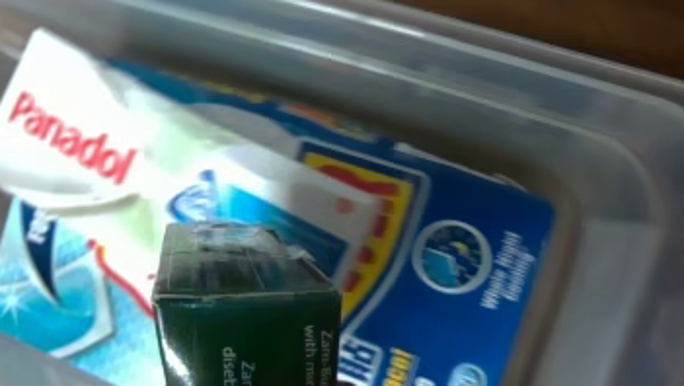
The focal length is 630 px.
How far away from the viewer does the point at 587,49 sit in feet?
0.710

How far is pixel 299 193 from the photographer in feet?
0.632

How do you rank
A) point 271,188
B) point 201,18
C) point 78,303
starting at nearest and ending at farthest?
point 271,188 → point 78,303 → point 201,18

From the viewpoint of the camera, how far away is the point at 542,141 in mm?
217

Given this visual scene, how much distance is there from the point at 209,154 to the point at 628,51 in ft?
0.452

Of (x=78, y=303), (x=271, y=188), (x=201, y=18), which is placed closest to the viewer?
(x=271, y=188)

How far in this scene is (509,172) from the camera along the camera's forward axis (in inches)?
8.58

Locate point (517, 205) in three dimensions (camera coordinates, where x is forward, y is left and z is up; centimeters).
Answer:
(19.4, -5.1, -0.4)

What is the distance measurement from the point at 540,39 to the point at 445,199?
0.067 metres

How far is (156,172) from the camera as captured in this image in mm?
195

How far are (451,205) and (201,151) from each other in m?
0.078

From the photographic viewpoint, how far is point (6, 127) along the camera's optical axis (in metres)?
0.196

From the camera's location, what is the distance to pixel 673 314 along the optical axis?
209 millimetres

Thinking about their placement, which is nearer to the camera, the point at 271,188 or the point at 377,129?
the point at 271,188

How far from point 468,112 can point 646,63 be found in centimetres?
5.6

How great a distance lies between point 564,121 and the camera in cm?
21.6

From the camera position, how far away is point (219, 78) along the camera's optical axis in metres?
0.235

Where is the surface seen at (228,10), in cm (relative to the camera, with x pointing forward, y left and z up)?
(23.5, 4.3, 6.8)

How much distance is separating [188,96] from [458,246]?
9.8 centimetres

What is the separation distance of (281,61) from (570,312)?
0.427ft

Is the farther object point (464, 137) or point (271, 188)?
point (464, 137)

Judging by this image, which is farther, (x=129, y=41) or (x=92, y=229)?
(x=129, y=41)

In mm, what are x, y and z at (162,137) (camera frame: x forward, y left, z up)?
(194, 57, 17)
